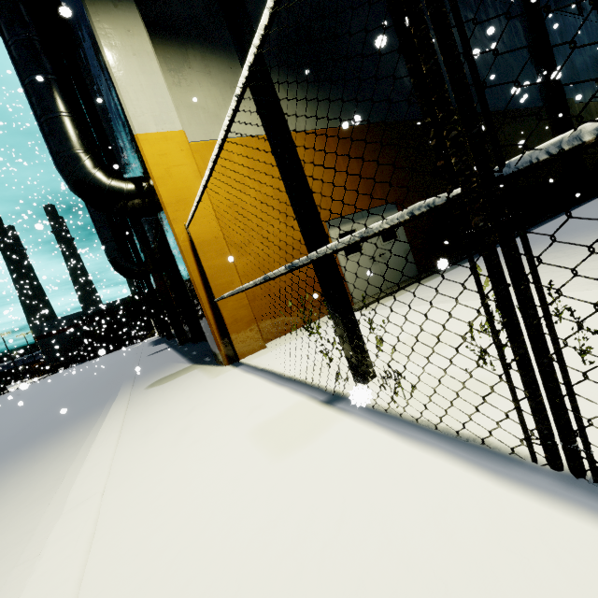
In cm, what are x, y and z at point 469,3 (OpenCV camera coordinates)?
(723, -1253, 1267)

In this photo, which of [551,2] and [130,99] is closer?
[130,99]

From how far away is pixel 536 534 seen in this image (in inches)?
45.6

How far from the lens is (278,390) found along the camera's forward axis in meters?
3.72

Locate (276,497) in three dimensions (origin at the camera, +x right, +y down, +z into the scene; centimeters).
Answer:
(-14, 125, 189)

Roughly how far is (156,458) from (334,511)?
88.6 inches

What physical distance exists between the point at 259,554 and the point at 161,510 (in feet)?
3.51

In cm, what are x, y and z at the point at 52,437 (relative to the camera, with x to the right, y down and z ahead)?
(-559, 315, 679)

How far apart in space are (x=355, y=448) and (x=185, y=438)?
2.12 meters

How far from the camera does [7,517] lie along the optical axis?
363cm

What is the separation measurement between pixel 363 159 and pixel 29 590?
3.25 m

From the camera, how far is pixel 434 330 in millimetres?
3834

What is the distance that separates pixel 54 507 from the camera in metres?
3.23

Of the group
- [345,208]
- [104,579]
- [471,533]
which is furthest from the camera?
[345,208]

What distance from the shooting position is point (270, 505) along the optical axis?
1.83 m

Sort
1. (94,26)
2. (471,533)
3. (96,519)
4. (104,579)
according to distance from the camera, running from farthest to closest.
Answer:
(94,26), (96,519), (104,579), (471,533)

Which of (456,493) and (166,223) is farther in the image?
(166,223)

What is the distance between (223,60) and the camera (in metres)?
7.39

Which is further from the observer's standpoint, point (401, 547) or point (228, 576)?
point (228, 576)

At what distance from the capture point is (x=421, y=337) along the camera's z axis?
373 centimetres

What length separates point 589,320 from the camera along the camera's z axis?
2.67m

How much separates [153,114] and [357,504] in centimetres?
733

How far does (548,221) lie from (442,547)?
588 inches
